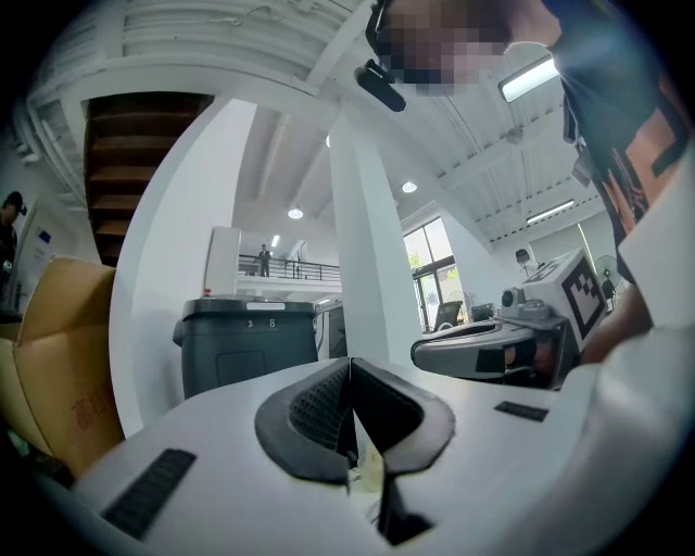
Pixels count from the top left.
depth to point column 365, row 292:
61.3 centimeters
dark grey bin in frame:
Y
depth difference (point column 488, row 185 farther than point column 238, row 159):
58.2 centimeters
